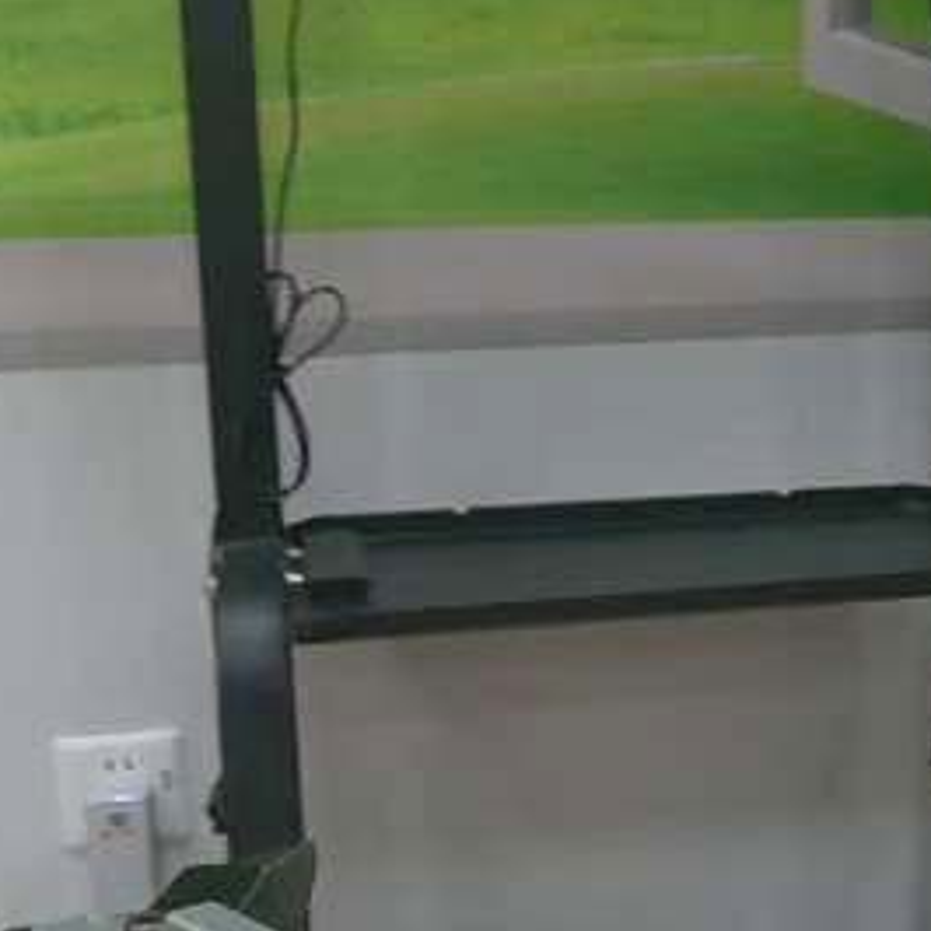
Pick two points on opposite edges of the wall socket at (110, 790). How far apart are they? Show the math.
Physical size ~ 8.6 cm
Endpoints: (58, 795), (184, 785)
Apparent size = sqrt((184 - 58)**2 + (795 - 785)**2) = 126 px
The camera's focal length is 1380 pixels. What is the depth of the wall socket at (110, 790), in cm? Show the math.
Distance from the camera = focal length * physical size / apparent size = 1380 * 8.6 / 126 = 94.2 cm
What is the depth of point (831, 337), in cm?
104.3
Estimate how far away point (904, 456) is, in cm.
108.1
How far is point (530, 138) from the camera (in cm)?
95.5
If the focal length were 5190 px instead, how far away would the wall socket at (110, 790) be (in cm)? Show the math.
Distance from the camera = focal length * physical size / apparent size = 5190 * 8.6 / 126 = 354.2 cm
